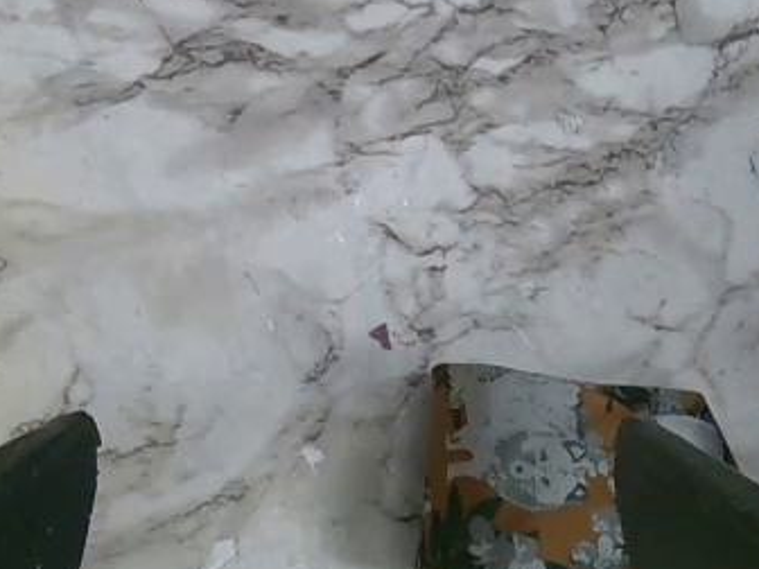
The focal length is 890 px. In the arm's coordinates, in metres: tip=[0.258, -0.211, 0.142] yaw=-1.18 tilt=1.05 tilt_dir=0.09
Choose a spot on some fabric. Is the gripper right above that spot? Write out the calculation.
Fabric: at (518, 518)
Spot straight below the gripper: (169, 428)
Error right in the picture ≈ 0.084 m
Error up in the picture ≈ -0.025 m
Picture right, in the arm's axes = (cos(yaw), sin(yaw)) = (cos(-1.18), sin(-1.18)) = (0.381, -0.925)
Picture up, in the arm's axes = (-sin(yaw), cos(yaw)) = (0.925, 0.381)
Move = error right × picture right + error up × picture up = 0.084 × (0.381, -0.925) + (-0.025) × (0.925, 0.381) = (0.009, -0.087) m
Target = tip + move = (0.258, -0.211) + (0.009, -0.087) = (0.267, -0.298) m
Length of the move = √(0.009² + (-0.087)²) = 0.087 m
Lined up (within 0.02 m)? 0.087 ≥ 0.02, so no
